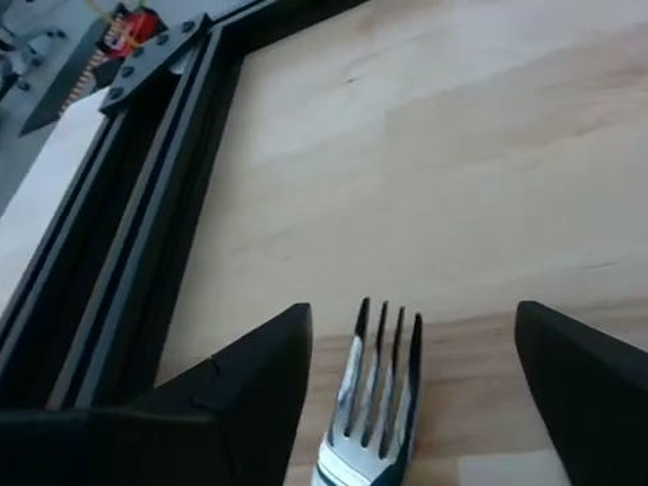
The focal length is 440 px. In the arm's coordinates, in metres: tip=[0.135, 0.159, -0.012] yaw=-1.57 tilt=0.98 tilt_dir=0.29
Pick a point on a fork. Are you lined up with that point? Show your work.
Fork: pixel (374, 404)
Spot straight below the gripper: (427, 335)
Error right in the picture ~ -0.015 m
Error up in the picture ~ -0.017 m
Picture right, in the arm's axes = (cos(yaw), sin(yaw)) = (cos(-1.57), sin(-1.57)) = (0.001, -1.000)
Picture up, in the arm's axes = (-sin(yaw), cos(yaw)) = (1.000, 0.001)
Move = error right * picture right + error up * picture up = -0.015 * (0.001, -1.000) + (-0.017) * (1.000, 0.001) = (-0.017, 0.015) m
New position = tip + move = (0.135, 0.159) + (-0.017, 0.015) = (0.118, 0.174) m
Distance to move = sqrt((-0.017)**2 + 0.015**2) = 0.023 m
Lined up (within 0.02 m)? 0.023 >= 0.02, so no
